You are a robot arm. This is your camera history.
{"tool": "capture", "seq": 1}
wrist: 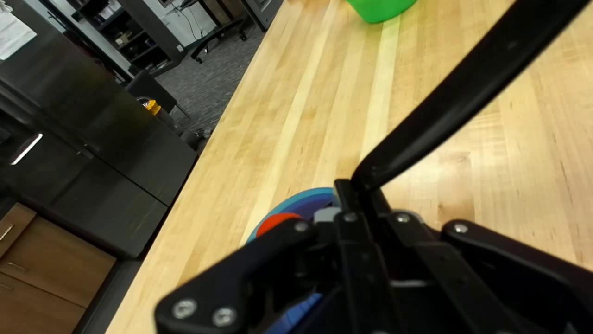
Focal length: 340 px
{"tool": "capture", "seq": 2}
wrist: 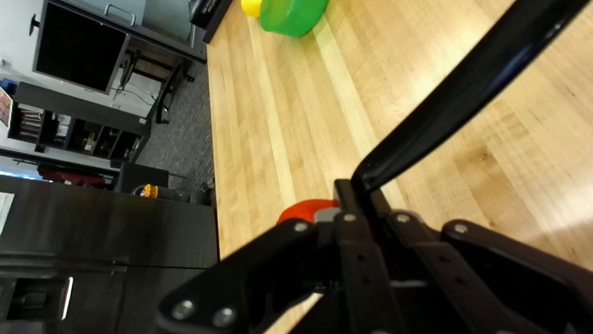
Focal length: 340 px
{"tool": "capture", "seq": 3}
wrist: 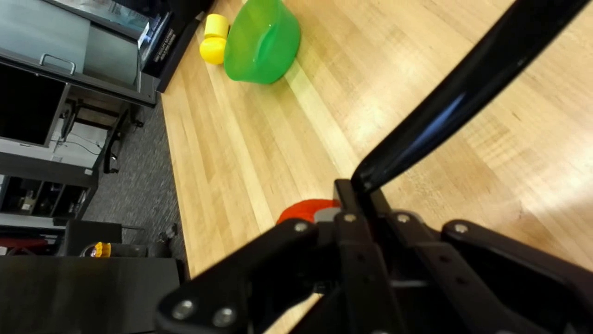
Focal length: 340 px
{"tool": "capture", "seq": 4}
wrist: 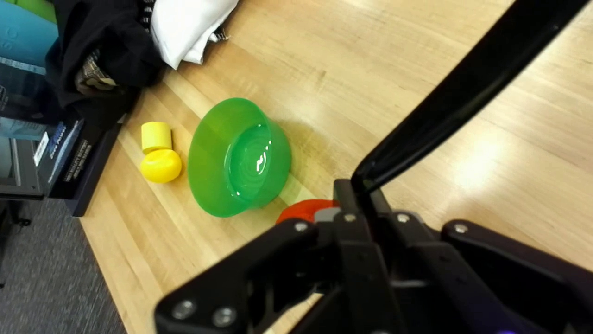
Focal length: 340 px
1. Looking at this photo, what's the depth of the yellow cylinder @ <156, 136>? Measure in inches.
17.7
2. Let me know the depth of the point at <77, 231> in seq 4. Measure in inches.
109.8
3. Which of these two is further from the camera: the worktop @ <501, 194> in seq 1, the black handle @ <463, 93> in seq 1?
worktop
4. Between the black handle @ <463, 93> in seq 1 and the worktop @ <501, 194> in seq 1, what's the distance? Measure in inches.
7.7
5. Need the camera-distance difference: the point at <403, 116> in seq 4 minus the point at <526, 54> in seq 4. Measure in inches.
8.1
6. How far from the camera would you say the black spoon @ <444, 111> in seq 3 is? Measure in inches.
4.0
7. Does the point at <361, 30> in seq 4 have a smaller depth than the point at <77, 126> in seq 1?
Yes
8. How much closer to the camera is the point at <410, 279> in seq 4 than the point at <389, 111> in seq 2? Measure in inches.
9.1
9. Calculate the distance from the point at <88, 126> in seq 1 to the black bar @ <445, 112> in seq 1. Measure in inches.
99.7
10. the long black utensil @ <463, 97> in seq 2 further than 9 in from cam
No
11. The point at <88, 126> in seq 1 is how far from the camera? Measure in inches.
86.7
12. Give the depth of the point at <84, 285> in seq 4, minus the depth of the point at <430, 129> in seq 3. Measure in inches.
97.5
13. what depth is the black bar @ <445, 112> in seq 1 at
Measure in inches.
4.0
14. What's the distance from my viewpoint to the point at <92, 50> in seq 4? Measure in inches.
18.3
